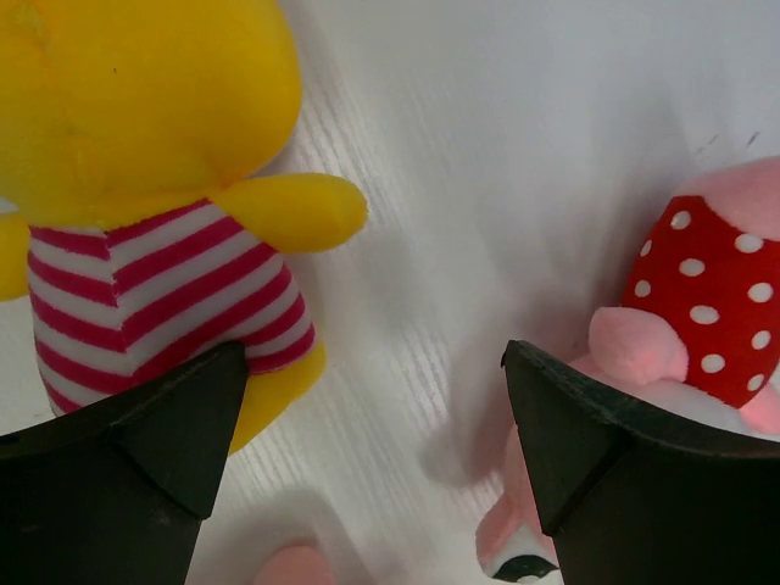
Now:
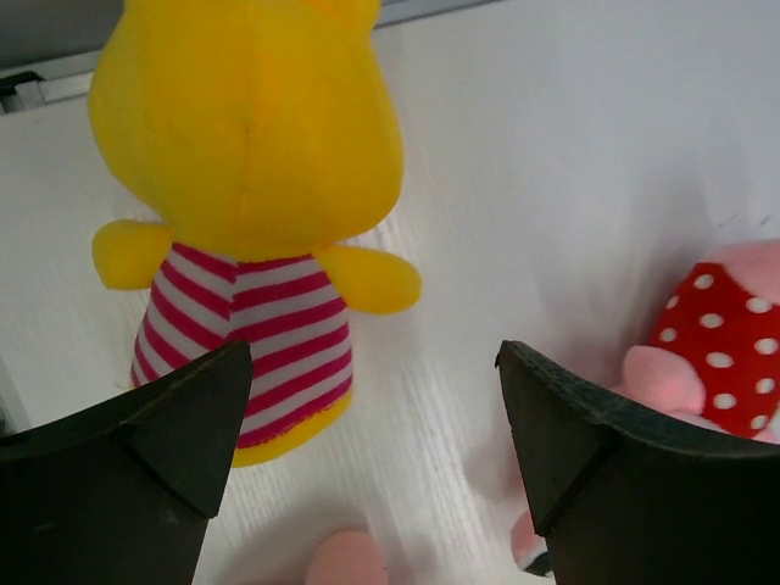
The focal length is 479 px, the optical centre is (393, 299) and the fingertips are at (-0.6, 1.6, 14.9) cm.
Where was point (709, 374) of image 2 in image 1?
[692, 333]
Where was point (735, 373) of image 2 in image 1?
[723, 329]
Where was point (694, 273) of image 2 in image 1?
[669, 211]
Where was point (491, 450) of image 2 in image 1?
[453, 434]
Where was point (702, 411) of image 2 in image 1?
[685, 378]
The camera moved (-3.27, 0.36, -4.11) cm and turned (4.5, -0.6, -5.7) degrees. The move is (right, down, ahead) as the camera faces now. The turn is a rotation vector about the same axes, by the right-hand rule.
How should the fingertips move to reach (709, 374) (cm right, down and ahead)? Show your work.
In image 1: (692, 333)
Lens distortion: small
Corrected for the turn = (692, 333) rotated by (-4.5, 0.6, 5.7) degrees = (696, 402)
Parallax in y = 402 - 374 = 28 px
Pixels from centre = 402 - 299 = 103 px
Depth = (focal length * move down - pixels from centre * move ahead) / parallax = (479 * 0.36 - 103 * (-4.11)) / 28 = (172.44 - (-423.33)) / 28 = 595.77 / 28 = 21.3 cm
Right of the camera ≈ 14.3 cm
Down from the camera ≈ 3.4 cm
From the fingertips = (right, down, depth) - fingertips = (14.3, 3.4, 21.3) - (-0.6, 1.6, 14.9) = (14.9, 1.8, 6.4) cm
If I closed now, would that point be between the fingertips? no
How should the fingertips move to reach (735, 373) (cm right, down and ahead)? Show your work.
In image 1: (723, 329)
Lens distortion: small
Corrected for the turn = (723, 329) rotated by (-4.5, 0.6, 5.7) degrees = (727, 401)
Parallax in y = 401 - 373 = 28 px
Pixels from centre = 401 - 299 = 102 px
Depth = (focal length * move down - pixels from centre * move ahead) / parallax = (479 * 0.36 - 102 * (-4.11)) / 28 = (172.44 - (-419.22)) / 28 = 591.66 / 28 = 21.1 cm
Right of the camera ≈ 15.3 cm
Down from the camera ≈ 3.3 cm
From the fingertips = (right, down, depth) - fingertips = (15.3, 3.3, 21.1) - (-0.6, 1.6, 14.9) = (15.9, 1.7, 6.2) cm
If I closed now, would that point be between the fingertips? no
